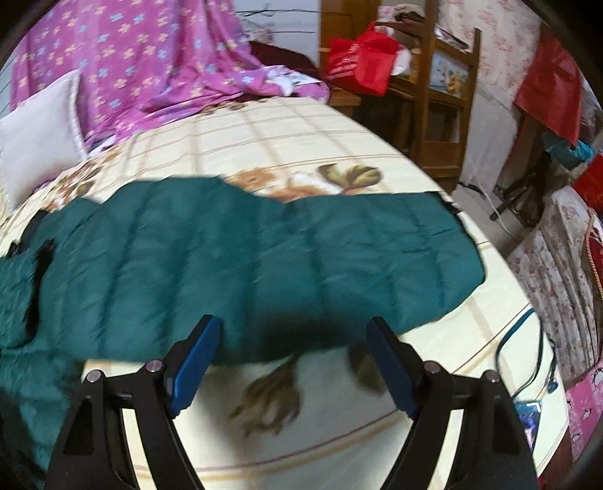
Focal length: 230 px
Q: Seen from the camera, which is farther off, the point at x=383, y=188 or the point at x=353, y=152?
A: the point at x=353, y=152
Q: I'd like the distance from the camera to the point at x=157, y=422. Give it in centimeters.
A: ~4.4 cm
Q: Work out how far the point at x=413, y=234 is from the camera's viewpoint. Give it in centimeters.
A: ~17.6 cm
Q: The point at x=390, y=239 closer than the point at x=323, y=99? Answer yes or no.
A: yes
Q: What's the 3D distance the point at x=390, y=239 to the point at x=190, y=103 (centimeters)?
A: ~75.9 cm
